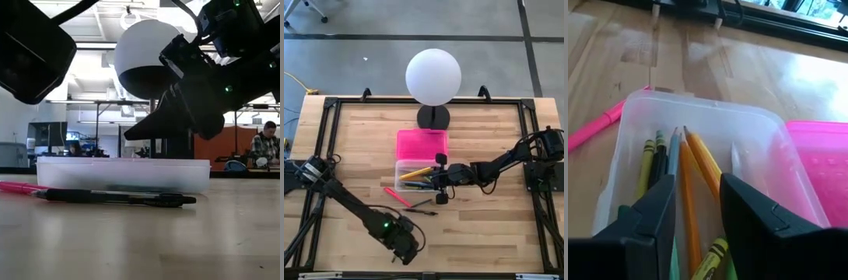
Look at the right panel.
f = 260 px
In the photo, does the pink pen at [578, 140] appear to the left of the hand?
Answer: yes
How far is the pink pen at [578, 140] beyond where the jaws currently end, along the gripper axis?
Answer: about 0.087 m
